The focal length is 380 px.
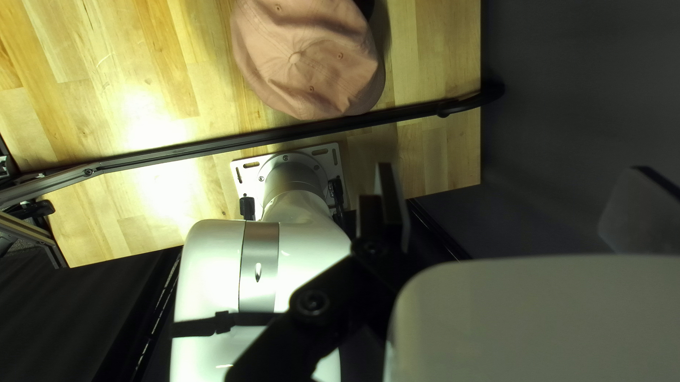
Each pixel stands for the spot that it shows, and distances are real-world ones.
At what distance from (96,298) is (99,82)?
2.819ft

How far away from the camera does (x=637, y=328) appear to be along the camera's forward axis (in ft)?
0.20

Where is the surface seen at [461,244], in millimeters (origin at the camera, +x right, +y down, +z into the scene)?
(302, 122, 928)

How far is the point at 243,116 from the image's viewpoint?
61.9cm

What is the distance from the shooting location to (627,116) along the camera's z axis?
411mm

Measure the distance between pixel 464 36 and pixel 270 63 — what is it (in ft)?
1.19

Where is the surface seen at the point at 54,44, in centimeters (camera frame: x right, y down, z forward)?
(-41.2, -21.8, 54.0)

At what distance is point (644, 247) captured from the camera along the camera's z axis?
124 mm

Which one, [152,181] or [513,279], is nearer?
[513,279]

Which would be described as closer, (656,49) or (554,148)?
(656,49)

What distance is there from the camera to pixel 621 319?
6.4cm

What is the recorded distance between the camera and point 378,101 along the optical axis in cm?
64.6

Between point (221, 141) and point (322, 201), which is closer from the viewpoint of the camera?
point (322, 201)

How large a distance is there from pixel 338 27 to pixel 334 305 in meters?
0.43

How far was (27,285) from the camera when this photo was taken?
1.40m

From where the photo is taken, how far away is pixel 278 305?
1.240ft

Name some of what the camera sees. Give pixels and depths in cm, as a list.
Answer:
- pink cap [307,58]: 46.7 cm

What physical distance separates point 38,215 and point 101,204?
9.6 cm
